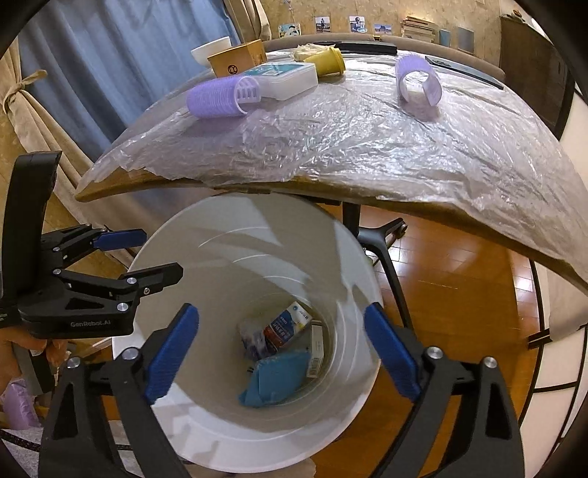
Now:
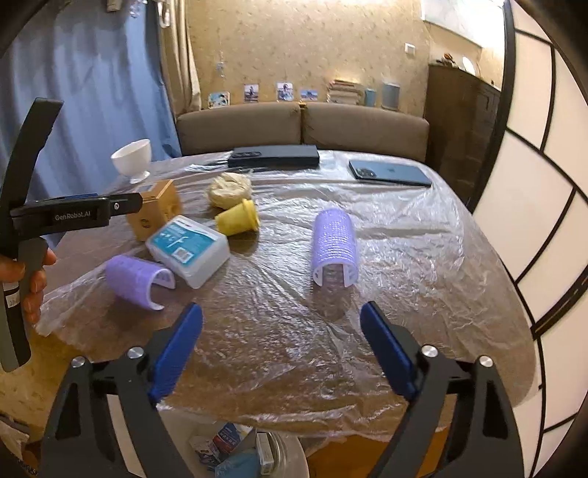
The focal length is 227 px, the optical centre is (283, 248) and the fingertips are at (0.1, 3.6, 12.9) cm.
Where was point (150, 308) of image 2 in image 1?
[233, 111]
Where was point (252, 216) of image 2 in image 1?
[339, 58]
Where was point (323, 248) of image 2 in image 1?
[407, 68]
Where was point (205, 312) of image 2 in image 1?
[292, 110]
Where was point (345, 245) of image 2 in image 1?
[427, 70]
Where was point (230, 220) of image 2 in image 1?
[317, 61]
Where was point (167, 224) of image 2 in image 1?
[254, 67]
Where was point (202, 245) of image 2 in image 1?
[291, 67]
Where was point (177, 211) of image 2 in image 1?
[264, 60]
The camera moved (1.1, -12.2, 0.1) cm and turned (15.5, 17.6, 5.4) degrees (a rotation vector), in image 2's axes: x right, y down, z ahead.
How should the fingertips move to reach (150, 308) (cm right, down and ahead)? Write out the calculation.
Match in image 1: (233, 111)
Lens distortion: too large to triangulate
Depth by eye: about 17.4 cm
Right of the camera: about -12.0 cm
Down from the camera: about 5.3 cm
Offset = (right, down, depth) - fingertips = (-12.0, 5.3, 17.4) - (0.1, 3.6, 12.9) = (-12.1, 1.7, 4.5) cm
If I closed now, would that point be between the fingertips? no
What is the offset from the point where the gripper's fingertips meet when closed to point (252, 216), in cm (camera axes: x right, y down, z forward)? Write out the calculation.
Match in image 1: (339, 58)
Lens distortion: too large to triangulate
Depth by eye: about 23.1 cm
Right of the camera = (x - centre x) * depth / focal length = (252 - 283) * 23.1 / 227 = -3.2 cm
Down from the camera = (y - centre y) * depth / focal length = (216 - 248) * 23.1 / 227 = -3.3 cm
Offset = (right, down, depth) - fingertips = (-3.2, -3.3, 23.1) - (0.1, 3.6, 12.9) = (-3.3, -6.9, 10.2) cm
If I closed now, would that point be between the fingertips? no
